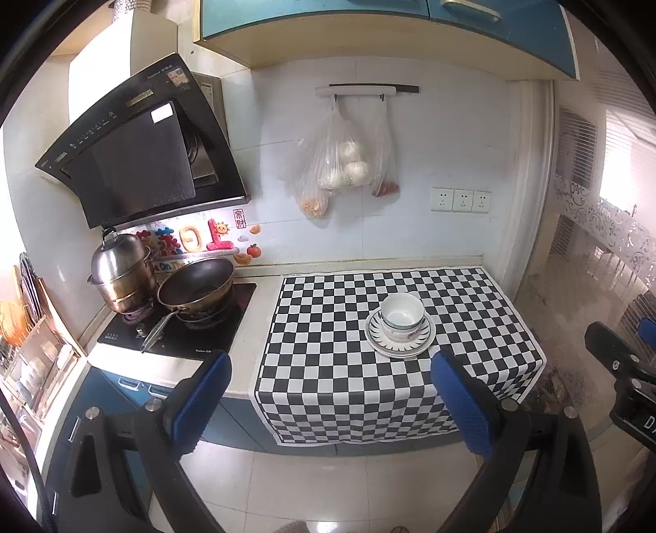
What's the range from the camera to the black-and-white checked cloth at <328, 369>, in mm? 661
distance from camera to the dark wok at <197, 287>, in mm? 898
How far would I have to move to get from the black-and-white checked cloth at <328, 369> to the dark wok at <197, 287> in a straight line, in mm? 611
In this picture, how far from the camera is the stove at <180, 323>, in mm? 840
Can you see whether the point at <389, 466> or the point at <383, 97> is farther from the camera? point at <389, 466>
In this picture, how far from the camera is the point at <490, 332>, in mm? 699
